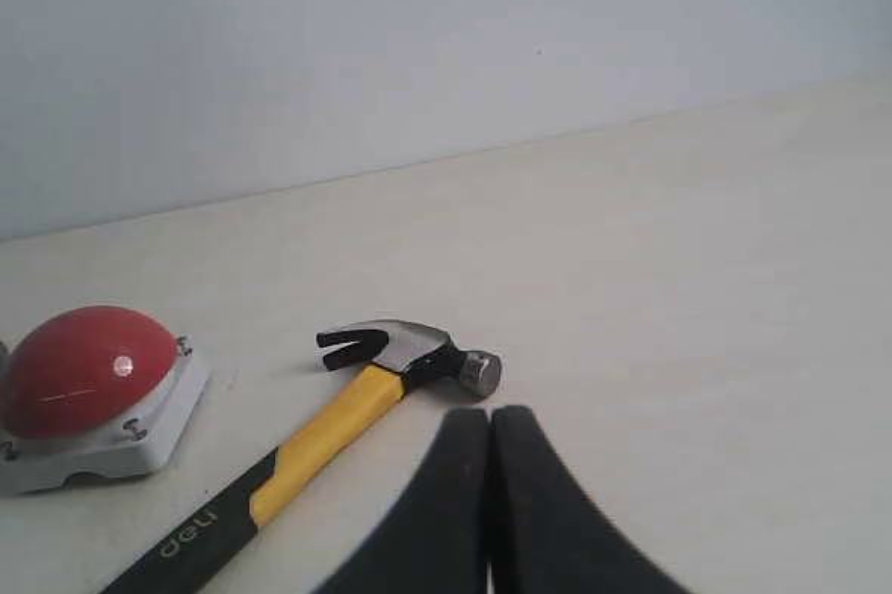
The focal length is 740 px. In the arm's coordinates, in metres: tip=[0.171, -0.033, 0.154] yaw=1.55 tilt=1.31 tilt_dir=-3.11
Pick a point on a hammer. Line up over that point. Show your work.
Hammer: pixel (288, 466)
Going straight down, the gripper lands: below the picture
Offset right in the picture ≈ -0.120 m
Offset up in the picture ≈ 0.154 m
Picture right, in the arm's axes = (cos(yaw), sin(yaw)) = (cos(1.55), sin(1.55)) = (0.021, 1.000)
Picture up, in the arm's axes = (-sin(yaw), cos(yaw)) = (-1.000, 0.021)
Move = offset right × picture right + offset up × picture up = -0.120 × (0.021, 1.000) + 0.154 × (-1.000, 0.021) = (-0.157, -0.117) m
Target = tip + move = (0.171, -0.033) + (-0.157, -0.117) = (0.014, -0.150) m
Distance to move = √((-0.157)² + (-0.117)²) = 0.196 m
Lined up already (within 0.02 m)? 0.196 ≥ 0.02, so no
